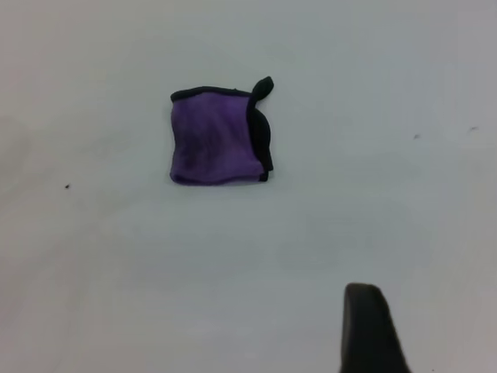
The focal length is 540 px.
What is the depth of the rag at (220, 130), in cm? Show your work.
Actual span ≈ 10.7 cm
Edge pixels: (173, 130), (270, 131)
Span in pixels = sqrt((270 - 173)^2 + (131 - 130)^2) = 97 px
Distance = focal length * actual span / span in pixels = 540 * 10.7 / 97 = 59.6 cm
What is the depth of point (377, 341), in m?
0.098
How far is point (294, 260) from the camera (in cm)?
51.3
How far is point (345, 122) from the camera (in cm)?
59.4
